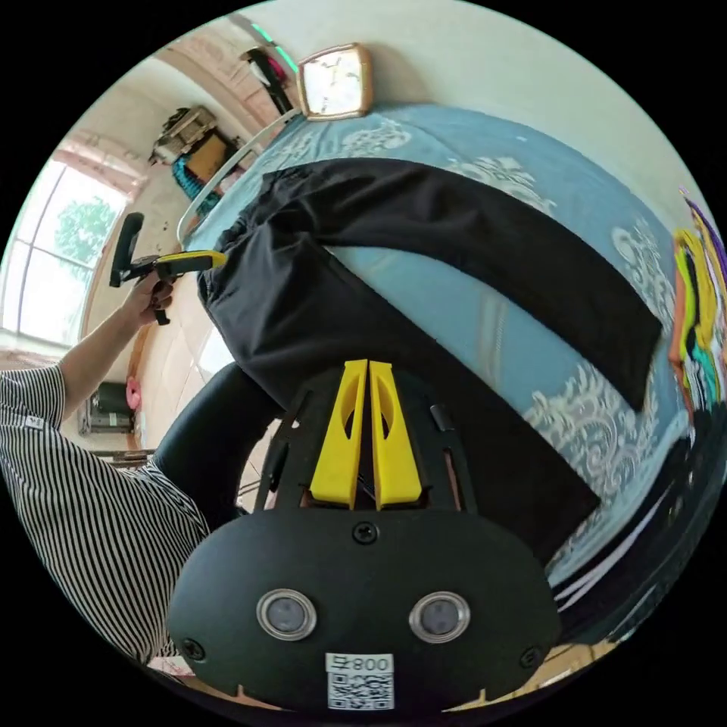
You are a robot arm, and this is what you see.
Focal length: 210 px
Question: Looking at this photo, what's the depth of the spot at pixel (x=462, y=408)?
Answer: Close to 26.4 cm.

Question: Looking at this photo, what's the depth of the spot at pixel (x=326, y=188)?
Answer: Close to 36.9 cm.

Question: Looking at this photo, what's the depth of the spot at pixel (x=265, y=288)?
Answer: Close to 35.9 cm.

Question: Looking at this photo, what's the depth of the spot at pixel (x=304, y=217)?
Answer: Close to 37.4 cm.

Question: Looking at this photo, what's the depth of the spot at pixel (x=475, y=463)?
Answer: Close to 24.6 cm.

